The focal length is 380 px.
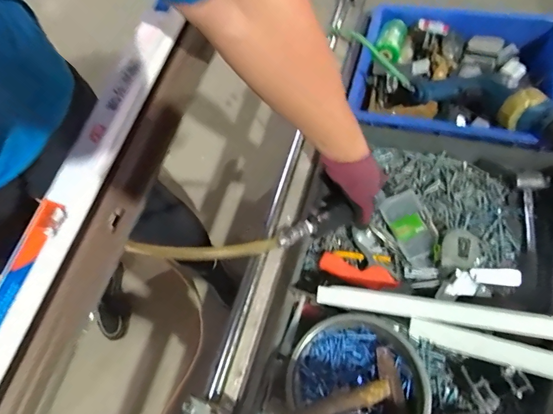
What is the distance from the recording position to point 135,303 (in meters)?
1.259

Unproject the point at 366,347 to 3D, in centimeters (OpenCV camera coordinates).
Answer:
(14.4, 22.7, 60.5)

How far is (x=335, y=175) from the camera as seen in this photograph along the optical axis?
51.2 centimetres

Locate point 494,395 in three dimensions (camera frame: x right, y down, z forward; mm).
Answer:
(315, 273, 538)

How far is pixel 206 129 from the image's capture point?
1.378 metres

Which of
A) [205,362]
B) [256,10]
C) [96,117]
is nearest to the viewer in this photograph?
[256,10]

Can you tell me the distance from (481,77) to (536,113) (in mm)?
115

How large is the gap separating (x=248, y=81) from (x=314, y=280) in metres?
0.395

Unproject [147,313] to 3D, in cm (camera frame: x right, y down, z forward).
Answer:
(-42.1, 34.9, 125.1)

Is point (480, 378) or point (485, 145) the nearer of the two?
point (480, 378)

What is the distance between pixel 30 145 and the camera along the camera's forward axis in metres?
0.534

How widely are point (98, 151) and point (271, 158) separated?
980 millimetres

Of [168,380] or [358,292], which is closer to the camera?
[358,292]

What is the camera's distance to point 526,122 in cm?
60.1

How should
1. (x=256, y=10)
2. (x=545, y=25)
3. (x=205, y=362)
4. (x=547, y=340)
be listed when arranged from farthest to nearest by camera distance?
(x=205, y=362)
(x=545, y=25)
(x=547, y=340)
(x=256, y=10)

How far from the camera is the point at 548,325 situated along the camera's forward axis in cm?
51.7

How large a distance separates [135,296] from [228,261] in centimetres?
36.4

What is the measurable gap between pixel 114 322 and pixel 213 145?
0.672 metres

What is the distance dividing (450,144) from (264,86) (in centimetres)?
50.6

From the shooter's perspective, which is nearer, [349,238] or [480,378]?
[480,378]

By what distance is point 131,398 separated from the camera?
1.173 m

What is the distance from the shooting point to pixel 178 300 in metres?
1.254

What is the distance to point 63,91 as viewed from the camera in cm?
51.9
